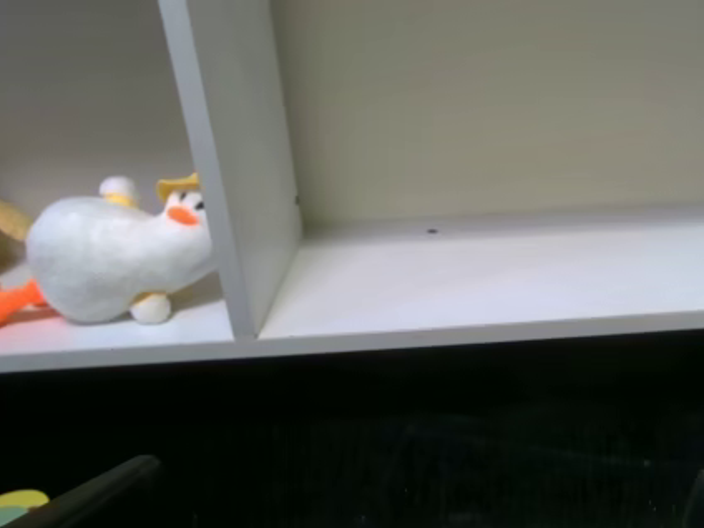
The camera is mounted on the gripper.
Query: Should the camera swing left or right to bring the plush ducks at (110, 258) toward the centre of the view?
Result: left
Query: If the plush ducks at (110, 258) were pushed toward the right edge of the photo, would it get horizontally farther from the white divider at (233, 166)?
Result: no
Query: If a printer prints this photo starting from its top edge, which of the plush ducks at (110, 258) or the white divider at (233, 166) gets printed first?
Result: the white divider
